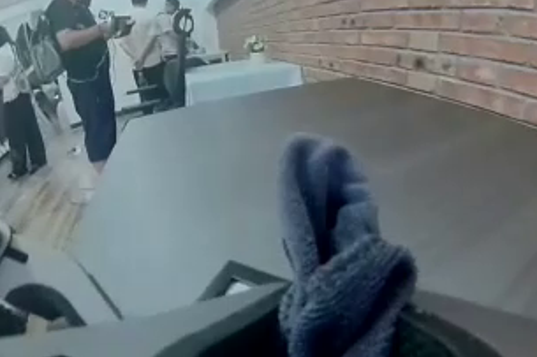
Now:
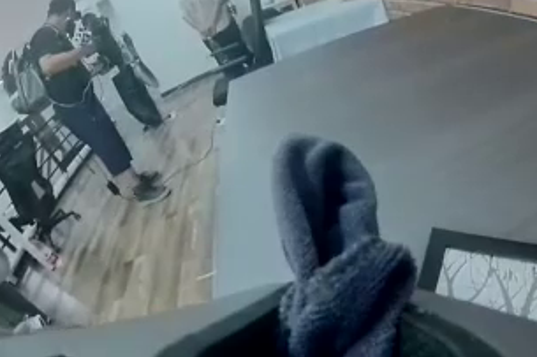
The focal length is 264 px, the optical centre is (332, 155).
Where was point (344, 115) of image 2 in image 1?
[221, 164]
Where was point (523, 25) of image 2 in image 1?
[417, 98]
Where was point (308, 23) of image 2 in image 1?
[228, 77]
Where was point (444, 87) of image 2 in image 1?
hidden
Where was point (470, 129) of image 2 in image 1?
hidden
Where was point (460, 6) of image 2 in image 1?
[365, 78]
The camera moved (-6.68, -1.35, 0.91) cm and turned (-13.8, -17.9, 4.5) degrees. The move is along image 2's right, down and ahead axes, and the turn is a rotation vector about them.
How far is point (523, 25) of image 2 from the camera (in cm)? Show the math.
Same point in image 1: (417, 98)
Lens distortion: too large to triangulate
Depth ≈ 53.8 cm
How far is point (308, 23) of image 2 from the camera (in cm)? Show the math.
Same point in image 1: (228, 77)
Lens distortion: too large to triangulate
Depth ≈ 122.9 cm
